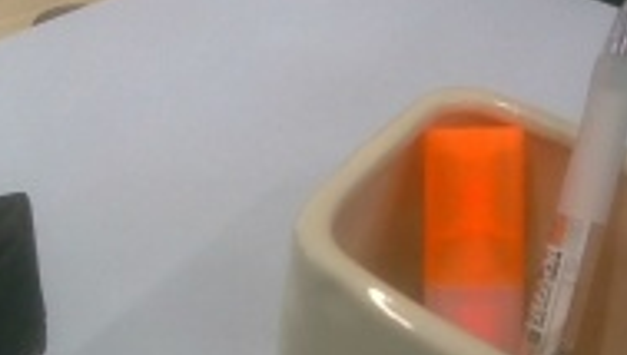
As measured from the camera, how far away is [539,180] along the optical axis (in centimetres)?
18.3

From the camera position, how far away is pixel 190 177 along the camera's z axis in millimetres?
314

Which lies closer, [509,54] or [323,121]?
[323,121]

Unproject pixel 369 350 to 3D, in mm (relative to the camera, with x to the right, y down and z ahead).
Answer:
(11, 32, 136)

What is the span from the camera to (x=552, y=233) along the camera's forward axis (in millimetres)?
175

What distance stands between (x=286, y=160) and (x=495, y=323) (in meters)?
0.17

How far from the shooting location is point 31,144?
320 millimetres

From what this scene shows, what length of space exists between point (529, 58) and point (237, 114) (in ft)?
0.60

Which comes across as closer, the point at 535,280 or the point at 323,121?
the point at 535,280

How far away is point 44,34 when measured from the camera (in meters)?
0.39

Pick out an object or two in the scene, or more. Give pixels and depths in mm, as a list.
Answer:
- slim white plastic pen (585,207): 168 mm
- orange block-shaped marker (476,223): 178 mm

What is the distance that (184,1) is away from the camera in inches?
17.14

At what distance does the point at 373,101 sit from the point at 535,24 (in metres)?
0.15

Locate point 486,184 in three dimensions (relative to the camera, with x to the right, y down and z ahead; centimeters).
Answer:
(4.2, 0.2, 17.7)

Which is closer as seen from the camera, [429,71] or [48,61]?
[48,61]

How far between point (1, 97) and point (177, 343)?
0.17 m

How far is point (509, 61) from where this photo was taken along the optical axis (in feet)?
1.37

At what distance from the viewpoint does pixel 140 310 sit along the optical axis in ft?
0.85
